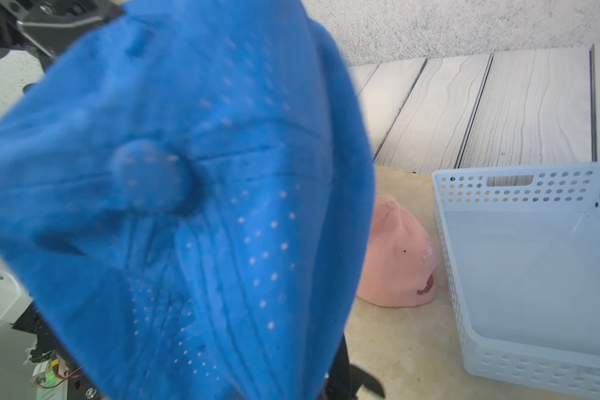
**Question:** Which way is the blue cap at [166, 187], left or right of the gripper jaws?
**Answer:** Left

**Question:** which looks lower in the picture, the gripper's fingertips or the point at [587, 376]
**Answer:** The point at [587, 376]

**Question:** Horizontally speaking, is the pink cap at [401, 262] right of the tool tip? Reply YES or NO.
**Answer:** YES

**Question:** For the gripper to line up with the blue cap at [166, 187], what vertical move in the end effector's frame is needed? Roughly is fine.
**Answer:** 66 mm up

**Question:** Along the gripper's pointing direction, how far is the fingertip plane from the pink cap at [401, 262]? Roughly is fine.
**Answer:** 223 mm

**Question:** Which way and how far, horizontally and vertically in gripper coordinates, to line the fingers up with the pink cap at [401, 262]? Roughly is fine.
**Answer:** 156 mm right, 145 mm down

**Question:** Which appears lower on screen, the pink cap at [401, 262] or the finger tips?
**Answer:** The finger tips

